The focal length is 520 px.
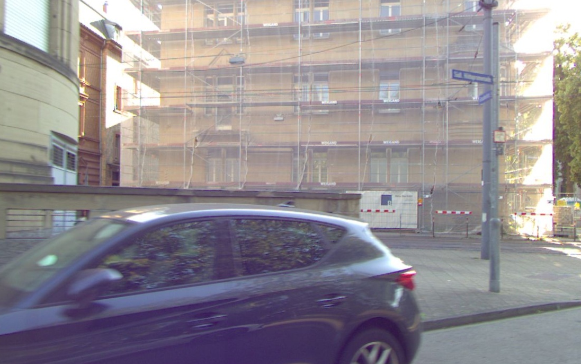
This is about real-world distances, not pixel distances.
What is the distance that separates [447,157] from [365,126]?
439cm

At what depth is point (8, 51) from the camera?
833 cm

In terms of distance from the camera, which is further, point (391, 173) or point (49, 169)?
point (391, 173)

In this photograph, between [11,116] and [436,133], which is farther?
[436,133]

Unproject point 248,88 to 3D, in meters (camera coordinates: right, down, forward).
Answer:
(-2.29, -4.71, 27.51)

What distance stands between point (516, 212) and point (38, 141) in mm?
22548

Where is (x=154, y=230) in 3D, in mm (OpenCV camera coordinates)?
(-817, 277, 3067)

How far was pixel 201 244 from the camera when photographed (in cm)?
318

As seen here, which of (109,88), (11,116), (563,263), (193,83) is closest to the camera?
(11,116)

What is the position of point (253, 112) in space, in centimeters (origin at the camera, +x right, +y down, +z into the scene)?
(-207, -370, 2902)

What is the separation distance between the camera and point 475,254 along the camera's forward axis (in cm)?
1466

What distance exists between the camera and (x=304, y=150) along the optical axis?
28886 mm

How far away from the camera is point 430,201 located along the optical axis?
27.8 metres

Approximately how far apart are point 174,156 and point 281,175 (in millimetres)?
6279

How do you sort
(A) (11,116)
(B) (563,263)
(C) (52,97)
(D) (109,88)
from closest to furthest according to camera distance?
1. (A) (11,116)
2. (C) (52,97)
3. (B) (563,263)
4. (D) (109,88)

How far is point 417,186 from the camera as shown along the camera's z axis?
26.2 m

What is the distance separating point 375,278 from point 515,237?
1937cm

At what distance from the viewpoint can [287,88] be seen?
28.9 m

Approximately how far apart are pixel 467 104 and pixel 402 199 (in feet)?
19.0

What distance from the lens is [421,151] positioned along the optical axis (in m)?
28.0

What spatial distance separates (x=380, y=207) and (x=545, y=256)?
1135 centimetres

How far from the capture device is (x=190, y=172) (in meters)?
29.3
